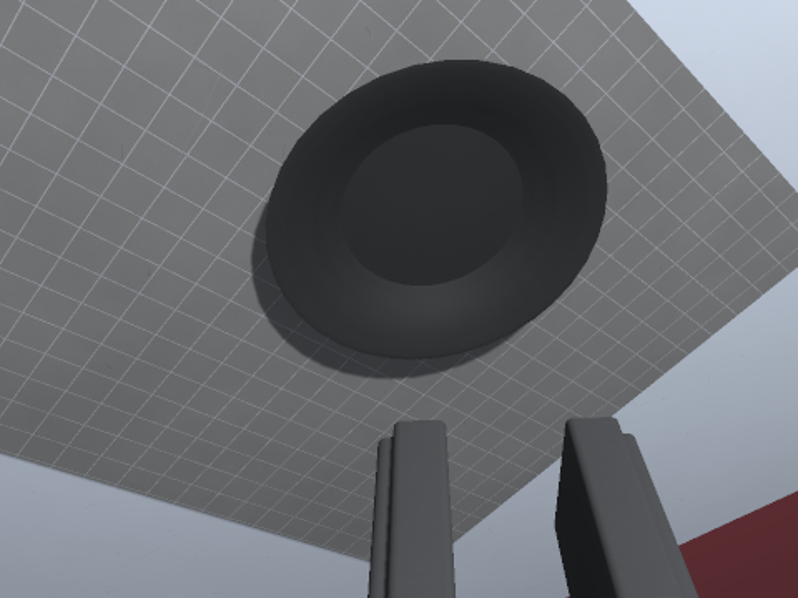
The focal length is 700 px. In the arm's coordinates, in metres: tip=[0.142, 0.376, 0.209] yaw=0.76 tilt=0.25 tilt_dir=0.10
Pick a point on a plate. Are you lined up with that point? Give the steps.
Plate: pixel (436, 210)
Where the gripper would land: (333, 9)
Offset right in the picture ≈ 0.038 m
Offset up in the picture ≈ -0.088 m
Picture right, in the arm's axes = (cos(yaw), sin(yaw)) = (cos(0.76), sin(0.76)) = (0.725, 0.689)
Picture up, in the arm's axes = (-sin(yaw), cos(yaw)) = (-0.689, 0.725)
Move = offset right * picture right + offset up * picture up = 0.038 * (0.725, 0.689) + (-0.088) * (-0.689, 0.725) = (0.088, -0.038) m
Goal = tip + move = (0.142, 0.376) + (0.088, -0.038) = (0.230, 0.338) m
Distance to move = sqrt(0.088^2 + (-0.038)^2) = 0.096 m
Lined up (within 0.02 m)? 0.096 >= 0.02, so no
